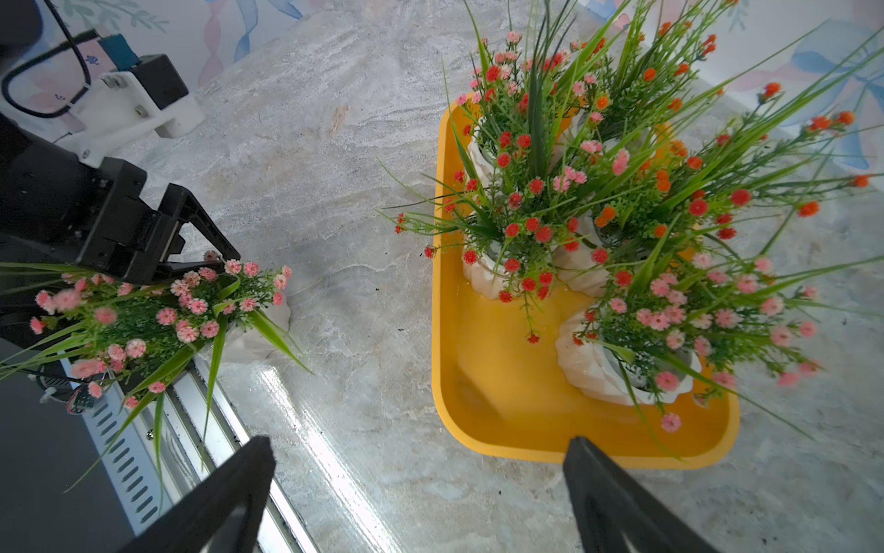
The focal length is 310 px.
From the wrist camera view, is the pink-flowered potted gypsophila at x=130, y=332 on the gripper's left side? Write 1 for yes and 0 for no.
1
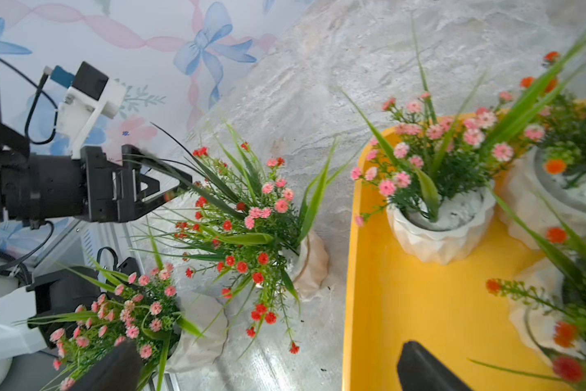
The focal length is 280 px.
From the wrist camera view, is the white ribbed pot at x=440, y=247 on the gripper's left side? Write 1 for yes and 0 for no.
0
